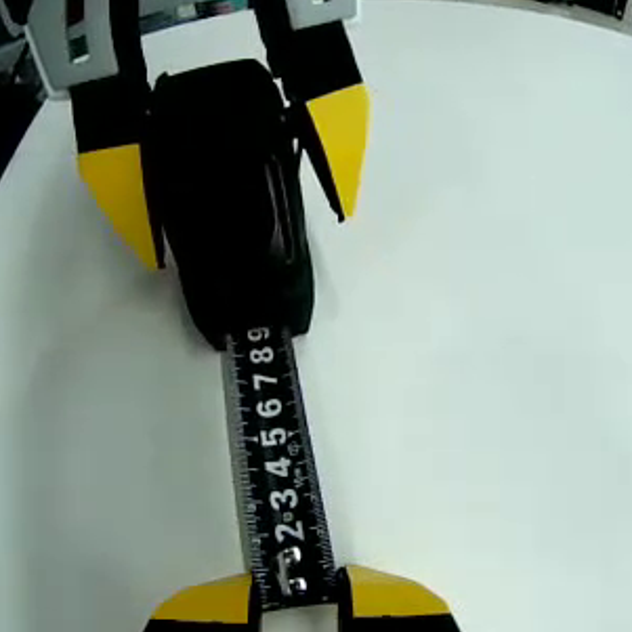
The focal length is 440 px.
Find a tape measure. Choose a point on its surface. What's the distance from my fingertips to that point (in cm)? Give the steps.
Where the fingertips would meet: pixel (319, 569), depth ≈ 12.5 cm
Tape measure: pixel (286, 538), depth ≈ 12.1 cm
Forward = object depth − fingertip depth = 12.1 − 12.5 = -0.4 cm
Right of the fingertips ≈ -1.0 cm
Down from the fingertips ≈ -1.2 cm
Total distance = √(forward² + right² + down²) = √((-0.4)² + (-1.0)² + (-1.2)²) = 1.6 cm
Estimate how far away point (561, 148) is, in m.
0.222
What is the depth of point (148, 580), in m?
0.127
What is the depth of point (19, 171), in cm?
25.1
